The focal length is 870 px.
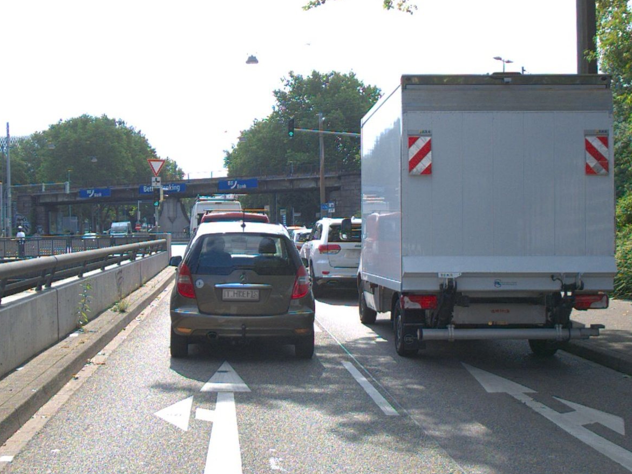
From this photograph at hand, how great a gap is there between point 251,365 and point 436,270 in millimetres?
2301

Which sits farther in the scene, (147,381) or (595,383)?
(595,383)

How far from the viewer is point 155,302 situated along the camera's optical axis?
699 inches

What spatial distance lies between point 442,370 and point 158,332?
15.6 ft

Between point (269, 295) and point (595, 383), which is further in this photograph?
point (269, 295)

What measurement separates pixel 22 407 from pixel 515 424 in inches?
156

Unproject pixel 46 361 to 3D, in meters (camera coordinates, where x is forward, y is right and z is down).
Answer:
(8.94, -2.81, 1.24)

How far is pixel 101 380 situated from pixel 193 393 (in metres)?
1.29

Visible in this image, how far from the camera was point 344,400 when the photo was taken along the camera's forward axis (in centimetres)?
799

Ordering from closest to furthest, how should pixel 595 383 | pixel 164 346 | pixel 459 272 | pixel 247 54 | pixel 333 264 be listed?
pixel 595 383 < pixel 459 272 < pixel 164 346 < pixel 333 264 < pixel 247 54

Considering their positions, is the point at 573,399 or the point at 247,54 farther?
the point at 247,54

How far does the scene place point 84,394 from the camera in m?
7.88

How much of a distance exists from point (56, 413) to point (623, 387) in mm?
5527

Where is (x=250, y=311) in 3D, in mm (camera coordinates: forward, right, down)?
(10145, -762, 829)

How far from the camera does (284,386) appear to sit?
854 centimetres

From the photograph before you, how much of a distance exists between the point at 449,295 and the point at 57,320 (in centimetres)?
468

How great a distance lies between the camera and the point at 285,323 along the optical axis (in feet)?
33.3

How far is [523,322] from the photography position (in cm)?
1116

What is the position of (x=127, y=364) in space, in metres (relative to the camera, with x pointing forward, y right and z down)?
(9.71, -2.13, 1.37)

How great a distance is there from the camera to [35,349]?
9.35m

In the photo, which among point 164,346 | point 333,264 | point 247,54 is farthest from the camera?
point 247,54

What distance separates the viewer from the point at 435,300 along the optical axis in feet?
32.3

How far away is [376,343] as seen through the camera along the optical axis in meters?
11.9
